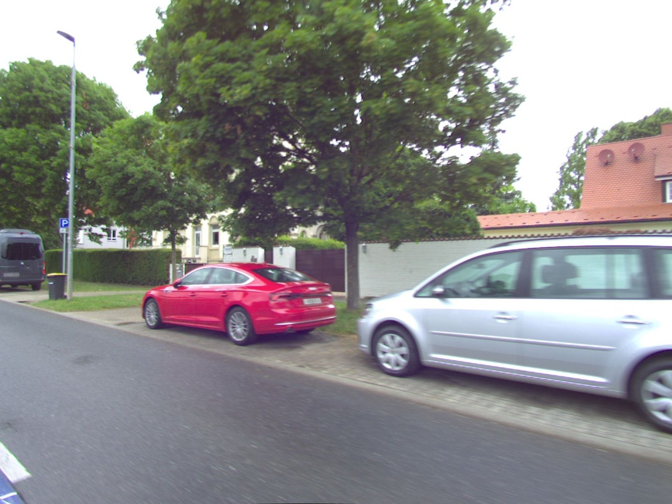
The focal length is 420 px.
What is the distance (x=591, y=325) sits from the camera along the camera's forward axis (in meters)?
3.95

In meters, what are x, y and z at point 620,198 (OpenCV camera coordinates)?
(16.27, -2.98, 25.30)

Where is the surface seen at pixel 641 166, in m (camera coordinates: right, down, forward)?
(17.82, -4.83, 25.85)

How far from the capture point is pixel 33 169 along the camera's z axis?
64.9 ft

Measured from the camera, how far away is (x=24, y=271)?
17.8m

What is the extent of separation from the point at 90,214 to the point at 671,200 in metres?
32.4

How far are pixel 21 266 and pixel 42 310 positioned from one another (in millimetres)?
7974

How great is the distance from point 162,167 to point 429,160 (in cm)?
934

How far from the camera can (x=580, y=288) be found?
4.11m

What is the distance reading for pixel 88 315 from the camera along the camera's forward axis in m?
10.8

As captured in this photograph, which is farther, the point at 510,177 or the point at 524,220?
the point at 524,220

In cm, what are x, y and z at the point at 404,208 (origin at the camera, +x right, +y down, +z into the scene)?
(146, -90, 915)

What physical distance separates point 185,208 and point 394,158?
1026cm

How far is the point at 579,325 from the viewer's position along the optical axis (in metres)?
4.00

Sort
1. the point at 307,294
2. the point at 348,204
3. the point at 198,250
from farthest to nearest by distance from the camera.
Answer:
the point at 198,250, the point at 348,204, the point at 307,294

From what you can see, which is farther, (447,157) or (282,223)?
(447,157)

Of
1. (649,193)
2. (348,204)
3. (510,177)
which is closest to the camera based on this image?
(510,177)

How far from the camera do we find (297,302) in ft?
22.2

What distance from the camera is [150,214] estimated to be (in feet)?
44.9

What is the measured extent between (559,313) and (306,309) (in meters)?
3.81

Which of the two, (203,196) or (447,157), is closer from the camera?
(447,157)

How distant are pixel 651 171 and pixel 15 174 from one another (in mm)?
34256

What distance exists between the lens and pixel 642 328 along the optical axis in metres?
3.73
